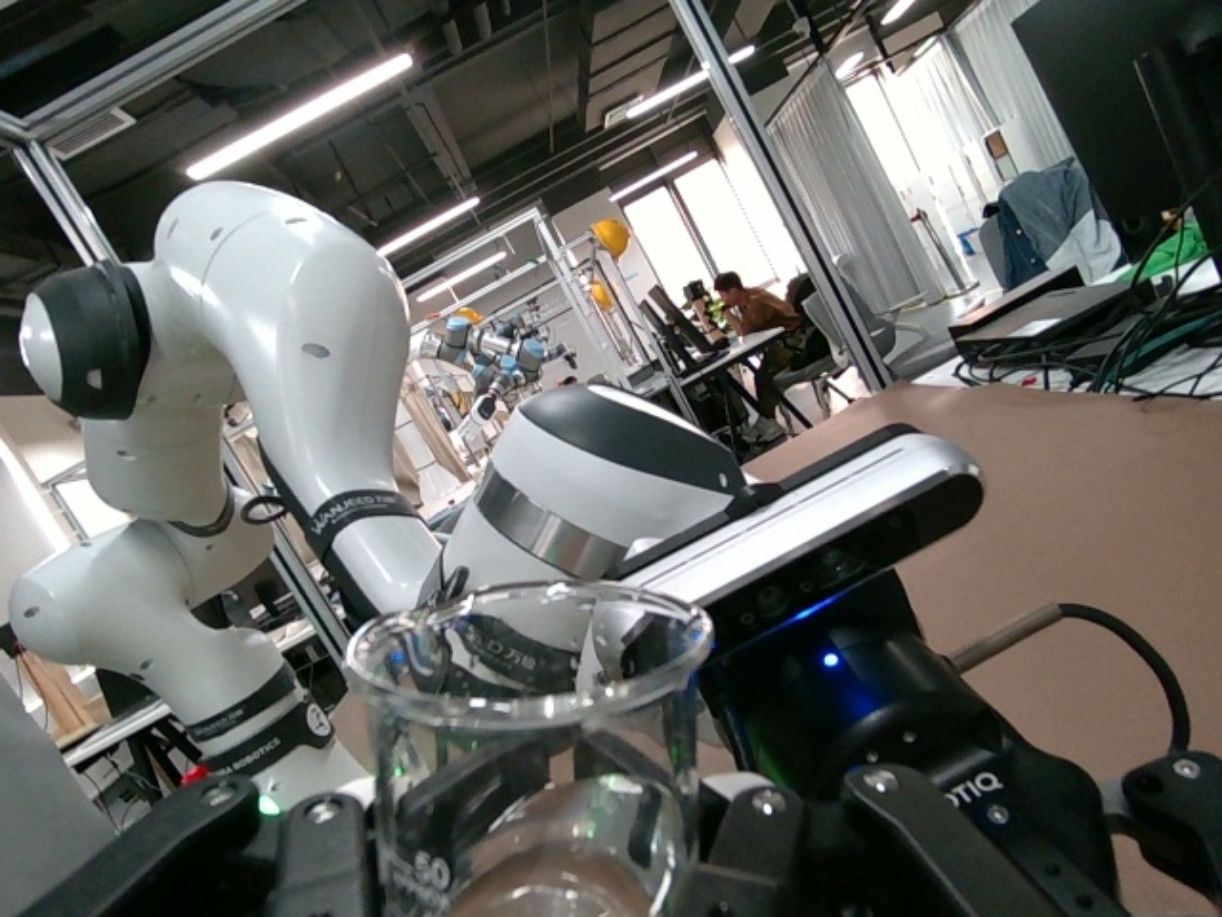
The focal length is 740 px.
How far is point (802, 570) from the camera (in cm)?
22.4
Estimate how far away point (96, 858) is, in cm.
8.9
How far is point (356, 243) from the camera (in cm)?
45.4
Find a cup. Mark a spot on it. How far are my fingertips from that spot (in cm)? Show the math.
Where the fingertips would meet: pixel (566, 730), depth ≈ 16.4 cm
Cup: pixel (531, 707), depth ≈ 9.2 cm
Forward = object depth - fingertip depth = 9.2 - 16.4 = -7.2 cm
Right of the fingertips ≈ 0.0 cm
Down from the fingertips ≈ -2.9 cm
Distance = √(forward² + right² + down²) = √((-7.2)² + 0.0² + (-2.9)²) = 7.8 cm
